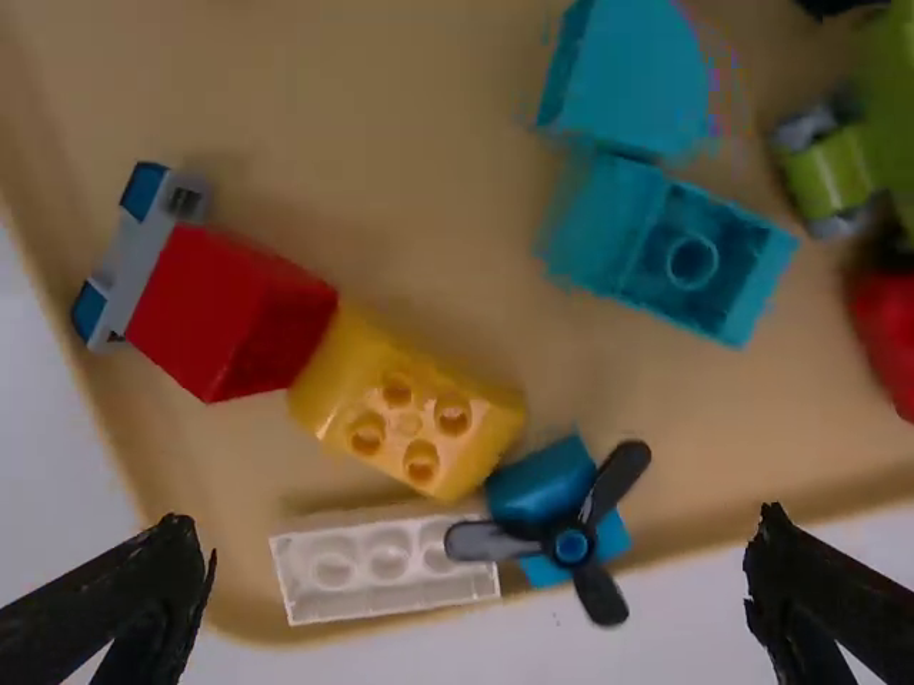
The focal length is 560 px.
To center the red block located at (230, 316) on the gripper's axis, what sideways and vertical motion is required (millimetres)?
left by 55 mm, up by 24 mm
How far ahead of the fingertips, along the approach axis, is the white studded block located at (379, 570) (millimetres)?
53 mm
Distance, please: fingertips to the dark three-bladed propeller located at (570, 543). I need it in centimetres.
6.6 cm
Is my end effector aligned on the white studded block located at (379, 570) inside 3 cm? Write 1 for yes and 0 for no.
0
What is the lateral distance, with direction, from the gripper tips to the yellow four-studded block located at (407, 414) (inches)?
left by 0.7 in
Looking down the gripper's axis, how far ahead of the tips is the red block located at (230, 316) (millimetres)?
47 mm
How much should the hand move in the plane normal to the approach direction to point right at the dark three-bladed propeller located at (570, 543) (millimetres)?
right by 27 mm, down by 42 mm
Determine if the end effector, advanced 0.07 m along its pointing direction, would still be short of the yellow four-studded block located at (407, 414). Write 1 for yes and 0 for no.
0
